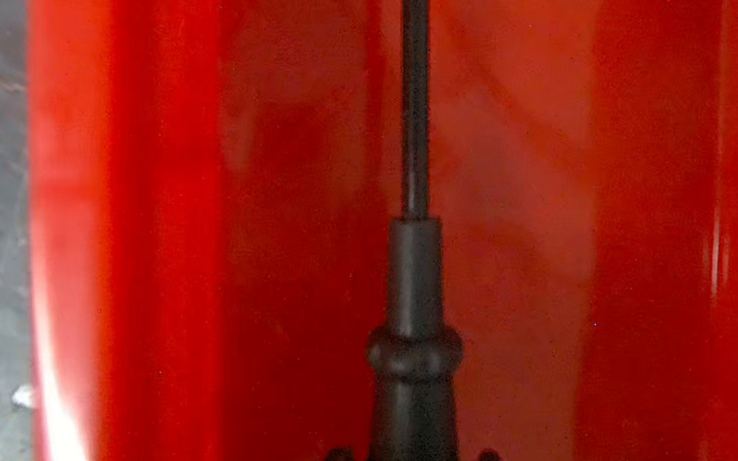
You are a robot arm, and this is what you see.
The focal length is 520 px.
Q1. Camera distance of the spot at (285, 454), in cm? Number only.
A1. 11.3

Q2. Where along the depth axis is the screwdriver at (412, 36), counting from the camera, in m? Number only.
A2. 0.073

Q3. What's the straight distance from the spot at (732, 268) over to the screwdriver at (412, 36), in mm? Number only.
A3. 93

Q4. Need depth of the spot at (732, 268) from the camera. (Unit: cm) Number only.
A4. 11.2

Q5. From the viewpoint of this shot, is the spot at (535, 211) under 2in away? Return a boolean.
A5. false

